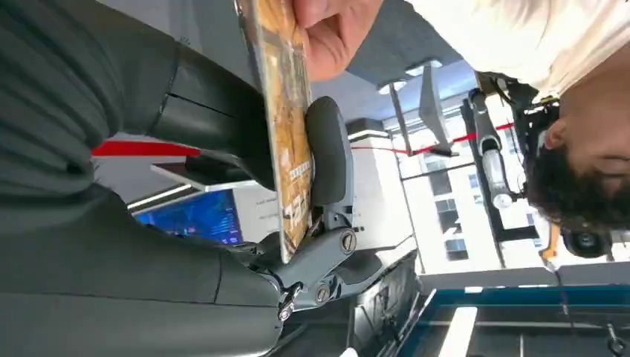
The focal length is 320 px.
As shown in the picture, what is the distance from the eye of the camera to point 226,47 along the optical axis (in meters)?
1.129

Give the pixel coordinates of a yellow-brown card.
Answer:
[291,140]

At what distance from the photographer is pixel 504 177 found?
1.606 m

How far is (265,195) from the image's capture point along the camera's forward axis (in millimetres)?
5836
